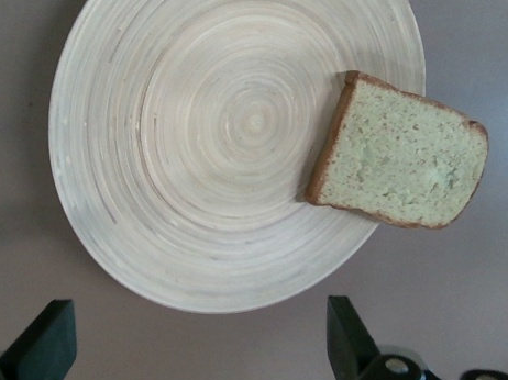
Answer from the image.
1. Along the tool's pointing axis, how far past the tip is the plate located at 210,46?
Around 0.156 m to go.
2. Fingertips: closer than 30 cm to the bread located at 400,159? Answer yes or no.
yes
